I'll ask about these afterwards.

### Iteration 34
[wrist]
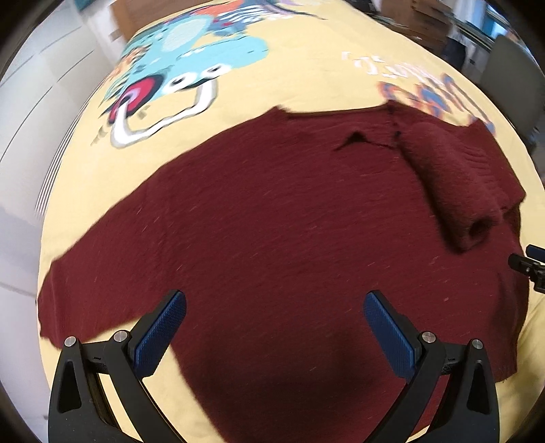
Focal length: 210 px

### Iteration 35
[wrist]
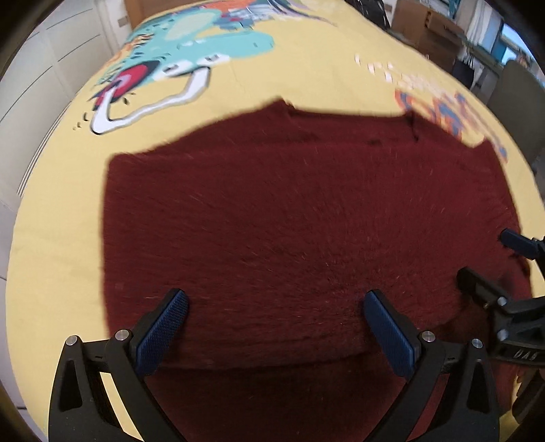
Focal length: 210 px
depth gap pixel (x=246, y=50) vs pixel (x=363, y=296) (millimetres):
180
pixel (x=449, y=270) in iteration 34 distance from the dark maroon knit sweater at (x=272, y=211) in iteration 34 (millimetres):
213
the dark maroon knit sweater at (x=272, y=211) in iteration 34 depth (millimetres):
213
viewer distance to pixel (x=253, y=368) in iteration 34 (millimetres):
165
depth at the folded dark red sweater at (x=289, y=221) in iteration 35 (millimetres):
143
